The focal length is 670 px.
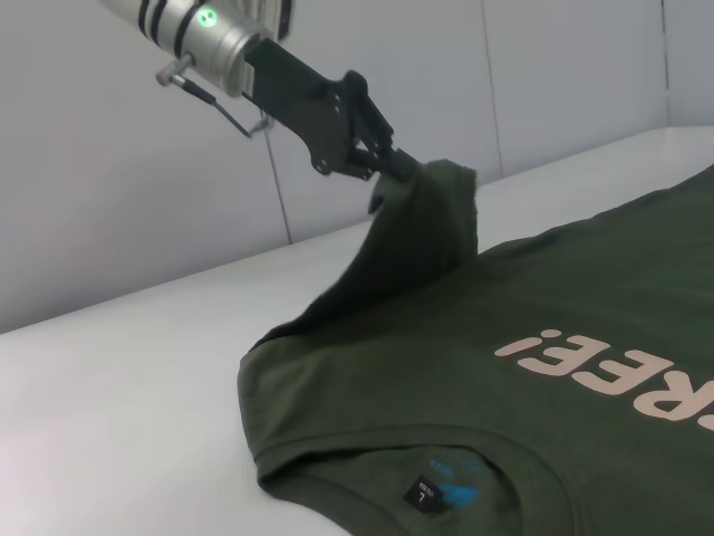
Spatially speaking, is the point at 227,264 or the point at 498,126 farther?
the point at 498,126

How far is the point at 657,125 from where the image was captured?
1247mm

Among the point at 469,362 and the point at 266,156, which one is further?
the point at 266,156

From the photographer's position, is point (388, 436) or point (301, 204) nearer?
point (388, 436)

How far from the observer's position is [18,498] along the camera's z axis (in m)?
0.397

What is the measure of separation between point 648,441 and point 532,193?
0.640 meters

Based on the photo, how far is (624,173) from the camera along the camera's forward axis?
0.936m

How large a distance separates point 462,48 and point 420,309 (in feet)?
2.001

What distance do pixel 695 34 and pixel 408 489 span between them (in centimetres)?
111.9

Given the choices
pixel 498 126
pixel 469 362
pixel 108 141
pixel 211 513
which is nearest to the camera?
pixel 211 513

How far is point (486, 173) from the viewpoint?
108.8 cm

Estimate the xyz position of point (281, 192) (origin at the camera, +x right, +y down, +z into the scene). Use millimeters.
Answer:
(-112, -107, 928)

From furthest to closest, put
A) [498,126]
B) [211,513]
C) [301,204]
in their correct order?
[498,126] → [301,204] → [211,513]

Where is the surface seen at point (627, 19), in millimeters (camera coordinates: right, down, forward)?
(454, -431, 1173)

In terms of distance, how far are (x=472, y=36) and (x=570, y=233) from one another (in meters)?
0.471

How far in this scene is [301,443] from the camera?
37.4 cm

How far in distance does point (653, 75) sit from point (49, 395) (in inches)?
44.03

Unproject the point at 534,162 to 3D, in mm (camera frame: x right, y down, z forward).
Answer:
(286, -180, 1130)

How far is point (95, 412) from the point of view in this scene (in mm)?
496

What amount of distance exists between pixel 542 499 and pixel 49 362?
494 millimetres

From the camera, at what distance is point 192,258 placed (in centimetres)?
88.5

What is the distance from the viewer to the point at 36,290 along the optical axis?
80.5 cm

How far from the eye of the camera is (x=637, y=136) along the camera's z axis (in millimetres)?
1205
